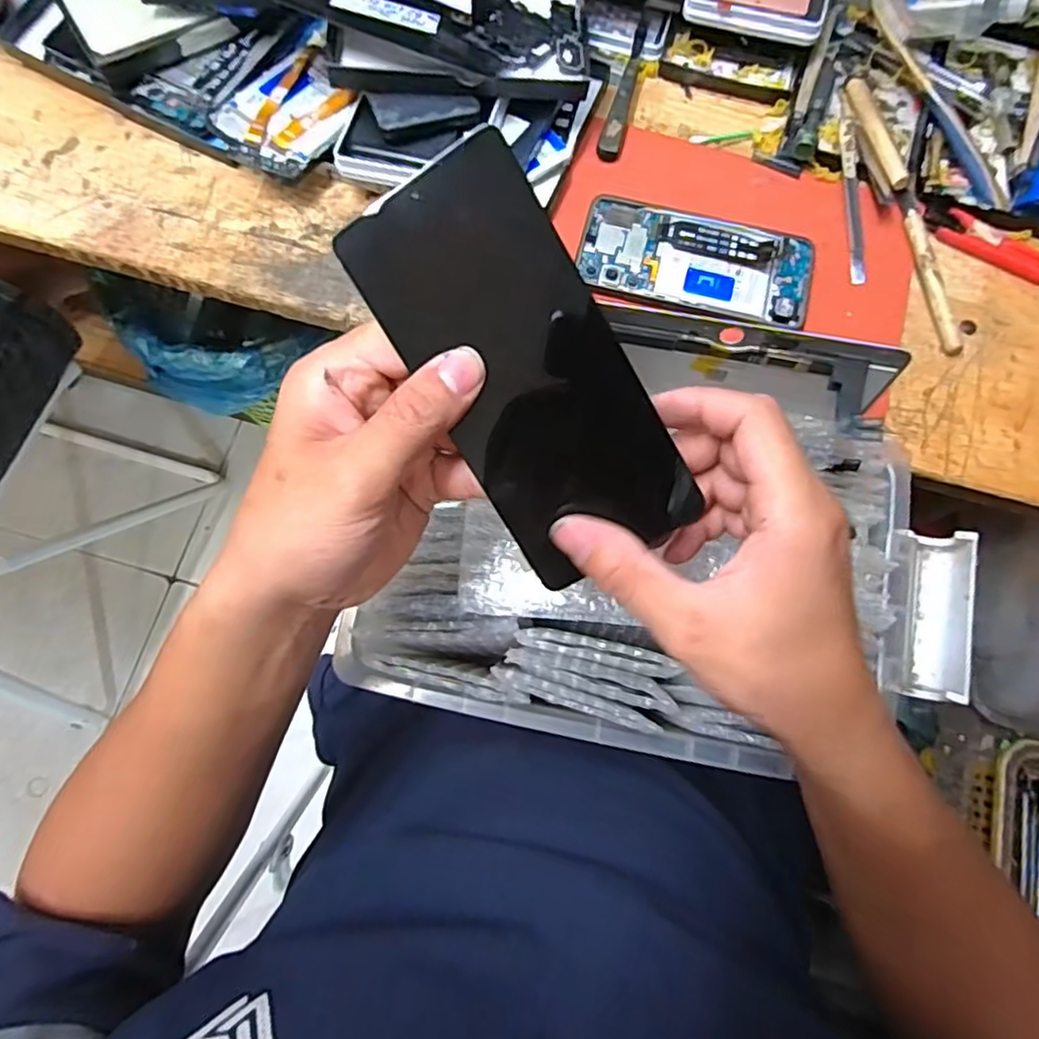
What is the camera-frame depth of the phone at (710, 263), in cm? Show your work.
Edges: (581, 240), (809, 288)
Real span across the line of sight ≈ 16.4 cm
Span in pixels = sqrt((809 - 581)^2 + (288 - 240)^2) = 233 px
Focal length ≈ 630 px
Distance = focal length * real span / span in pixels = 630 * 16.4 / 233 = 44.3 cm
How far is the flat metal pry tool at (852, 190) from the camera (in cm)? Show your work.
Edges: (842, 92), (856, 286)
Real span across the line of sight ≈ 14.1 cm
Span in pixels = sqrt((856 - 842)^2 + (286 - 92)^2) = 195 px
Distance = focal length * real span / span in pixels = 630 * 14.1 / 195 = 45.6 cm
